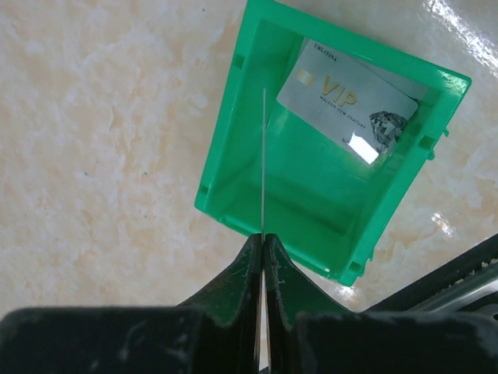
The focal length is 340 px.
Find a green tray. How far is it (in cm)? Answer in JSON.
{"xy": [335, 196], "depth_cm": 28.9}
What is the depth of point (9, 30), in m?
0.339
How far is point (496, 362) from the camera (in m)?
0.030
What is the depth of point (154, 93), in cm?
31.1
